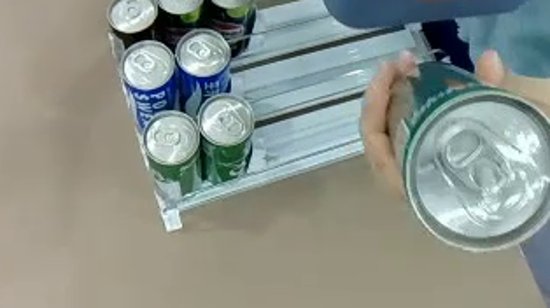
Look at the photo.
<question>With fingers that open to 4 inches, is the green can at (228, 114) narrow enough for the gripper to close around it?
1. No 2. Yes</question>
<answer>2. Yes</answer>
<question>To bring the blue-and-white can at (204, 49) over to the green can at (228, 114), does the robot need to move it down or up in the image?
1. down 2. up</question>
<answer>1. down</answer>
